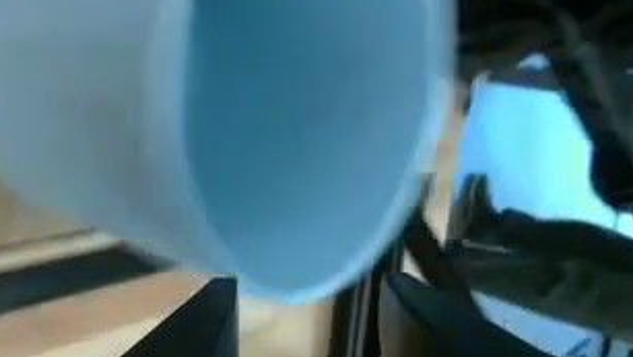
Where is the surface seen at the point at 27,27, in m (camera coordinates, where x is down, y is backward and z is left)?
(-0.028, -0.121, 0.054)

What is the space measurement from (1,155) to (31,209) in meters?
0.044

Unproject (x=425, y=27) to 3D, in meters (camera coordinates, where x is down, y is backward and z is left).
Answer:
(-0.031, -0.141, -0.022)

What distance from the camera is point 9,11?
12.6 centimetres

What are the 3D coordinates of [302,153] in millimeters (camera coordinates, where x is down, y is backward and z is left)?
(-6, -157, 4)

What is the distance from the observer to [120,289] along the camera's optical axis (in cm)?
40.3

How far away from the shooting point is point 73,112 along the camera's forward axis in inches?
4.48

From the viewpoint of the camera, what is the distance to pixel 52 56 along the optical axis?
115mm

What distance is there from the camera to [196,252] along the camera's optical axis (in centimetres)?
11.2

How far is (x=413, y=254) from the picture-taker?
1.762 ft

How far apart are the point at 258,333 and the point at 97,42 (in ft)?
1.460

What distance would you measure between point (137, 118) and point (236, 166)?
0.195ft

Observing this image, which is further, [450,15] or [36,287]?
[450,15]

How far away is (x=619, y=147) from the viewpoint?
1.804ft

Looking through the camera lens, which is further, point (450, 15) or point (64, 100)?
point (450, 15)

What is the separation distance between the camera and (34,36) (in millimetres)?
119

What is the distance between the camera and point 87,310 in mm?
385

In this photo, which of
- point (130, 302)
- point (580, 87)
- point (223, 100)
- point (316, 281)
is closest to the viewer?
point (316, 281)

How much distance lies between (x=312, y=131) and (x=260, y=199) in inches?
0.79

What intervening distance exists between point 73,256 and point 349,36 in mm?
84

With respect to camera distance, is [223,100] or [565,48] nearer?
[223,100]

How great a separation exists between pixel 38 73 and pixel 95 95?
0.019 meters

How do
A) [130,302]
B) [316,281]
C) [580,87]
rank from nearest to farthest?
[316,281] → [130,302] → [580,87]
